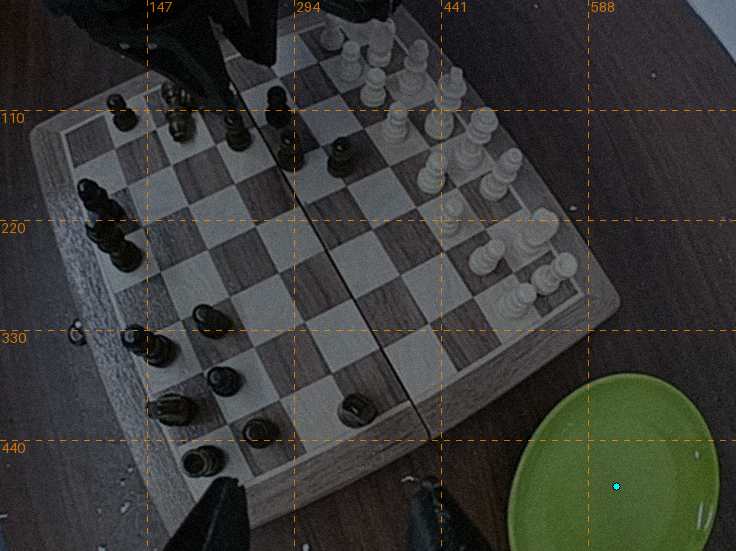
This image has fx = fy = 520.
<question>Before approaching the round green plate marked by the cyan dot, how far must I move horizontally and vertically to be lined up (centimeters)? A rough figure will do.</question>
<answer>right: 18, down: 16</answer>
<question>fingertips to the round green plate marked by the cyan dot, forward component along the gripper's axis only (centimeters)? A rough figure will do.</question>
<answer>10</answer>
